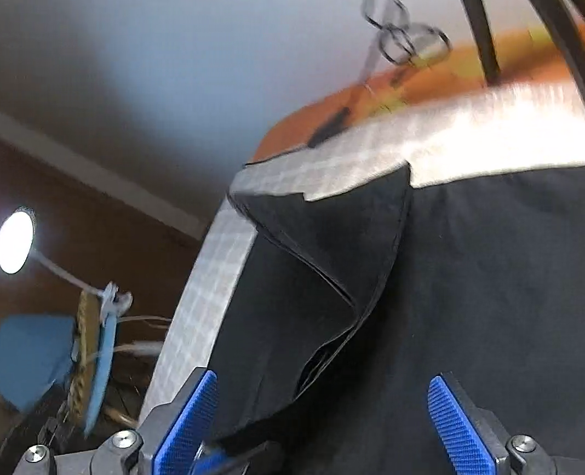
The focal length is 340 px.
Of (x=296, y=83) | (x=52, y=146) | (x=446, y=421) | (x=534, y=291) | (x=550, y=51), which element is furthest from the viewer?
(x=52, y=146)

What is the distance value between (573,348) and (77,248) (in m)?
1.478

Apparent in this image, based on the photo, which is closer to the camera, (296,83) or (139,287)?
(296,83)

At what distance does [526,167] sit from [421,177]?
0.076 meters

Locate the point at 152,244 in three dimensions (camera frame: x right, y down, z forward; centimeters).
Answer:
(-62.7, 2.0, 143.6)

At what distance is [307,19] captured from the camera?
0.314 m

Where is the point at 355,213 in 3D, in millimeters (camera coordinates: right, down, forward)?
(45, -17, 238)

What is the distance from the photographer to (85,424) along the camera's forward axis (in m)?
0.638

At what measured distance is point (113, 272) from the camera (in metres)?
1.279

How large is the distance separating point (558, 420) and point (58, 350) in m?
1.130

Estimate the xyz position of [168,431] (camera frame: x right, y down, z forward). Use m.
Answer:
(-0.033, 0.048, 0.072)

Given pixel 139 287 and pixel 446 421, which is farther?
pixel 139 287

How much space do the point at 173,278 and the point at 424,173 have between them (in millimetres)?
1395

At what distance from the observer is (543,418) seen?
94mm

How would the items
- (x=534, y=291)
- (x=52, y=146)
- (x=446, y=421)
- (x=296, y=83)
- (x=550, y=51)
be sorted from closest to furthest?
(x=446, y=421)
(x=534, y=291)
(x=550, y=51)
(x=296, y=83)
(x=52, y=146)

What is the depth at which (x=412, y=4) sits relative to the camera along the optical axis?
24.3 centimetres

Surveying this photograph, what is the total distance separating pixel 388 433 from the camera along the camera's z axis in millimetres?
148

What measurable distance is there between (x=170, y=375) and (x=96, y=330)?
42.2cm

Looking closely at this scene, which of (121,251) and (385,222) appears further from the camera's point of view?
(121,251)

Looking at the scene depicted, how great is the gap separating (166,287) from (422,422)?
1.422 meters

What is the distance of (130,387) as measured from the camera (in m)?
1.183

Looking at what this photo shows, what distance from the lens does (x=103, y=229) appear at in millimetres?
1291

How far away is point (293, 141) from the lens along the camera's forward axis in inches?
17.36
